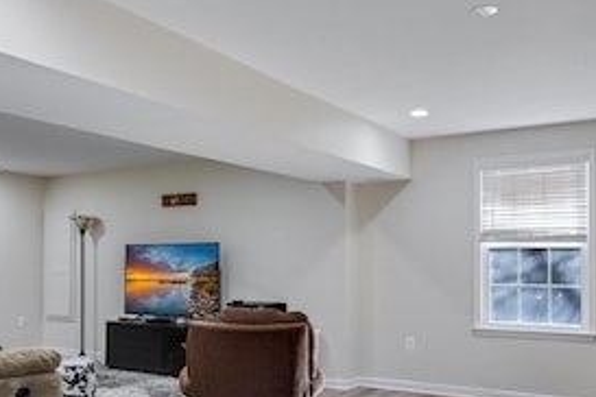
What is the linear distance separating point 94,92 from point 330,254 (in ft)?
12.4

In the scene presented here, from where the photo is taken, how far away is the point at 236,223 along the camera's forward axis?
24.0ft

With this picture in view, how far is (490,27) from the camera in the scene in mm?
3619

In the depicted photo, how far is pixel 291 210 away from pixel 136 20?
3800mm

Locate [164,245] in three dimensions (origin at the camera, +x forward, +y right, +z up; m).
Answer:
(7.67, -1.62, -0.58)

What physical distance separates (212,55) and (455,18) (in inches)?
54.5

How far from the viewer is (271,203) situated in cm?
710

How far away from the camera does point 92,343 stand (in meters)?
8.26

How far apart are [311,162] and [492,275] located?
203cm

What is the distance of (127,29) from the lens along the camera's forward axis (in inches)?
131

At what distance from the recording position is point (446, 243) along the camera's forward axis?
20.4ft

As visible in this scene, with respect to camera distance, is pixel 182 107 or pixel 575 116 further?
pixel 575 116

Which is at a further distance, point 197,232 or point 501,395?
point 197,232

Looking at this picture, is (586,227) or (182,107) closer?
(182,107)

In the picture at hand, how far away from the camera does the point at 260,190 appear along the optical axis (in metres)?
7.19

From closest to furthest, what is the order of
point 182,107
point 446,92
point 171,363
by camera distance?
point 182,107, point 446,92, point 171,363

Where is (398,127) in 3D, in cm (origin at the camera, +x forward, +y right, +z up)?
(594, 87, 60)

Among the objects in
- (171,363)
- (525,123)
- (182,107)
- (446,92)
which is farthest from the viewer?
(171,363)

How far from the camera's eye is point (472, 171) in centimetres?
617

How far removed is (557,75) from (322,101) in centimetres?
162

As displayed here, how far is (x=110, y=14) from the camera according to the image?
3.25m

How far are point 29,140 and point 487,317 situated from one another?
15.3ft

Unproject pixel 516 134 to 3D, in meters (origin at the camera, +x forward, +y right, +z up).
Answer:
(6.03, 1.93, 0.54)
